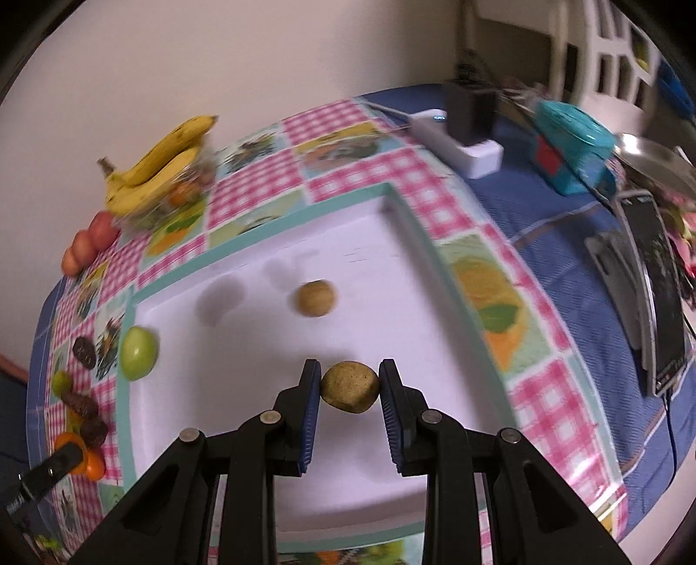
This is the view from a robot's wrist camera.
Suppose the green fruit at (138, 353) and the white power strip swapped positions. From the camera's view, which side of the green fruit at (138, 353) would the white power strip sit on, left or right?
left
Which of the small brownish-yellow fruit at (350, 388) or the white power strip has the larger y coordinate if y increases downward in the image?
the small brownish-yellow fruit
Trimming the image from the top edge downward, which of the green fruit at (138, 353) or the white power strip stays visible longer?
the green fruit
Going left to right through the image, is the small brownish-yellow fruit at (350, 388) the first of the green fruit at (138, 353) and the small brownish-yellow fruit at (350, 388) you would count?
no
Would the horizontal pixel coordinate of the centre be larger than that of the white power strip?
no
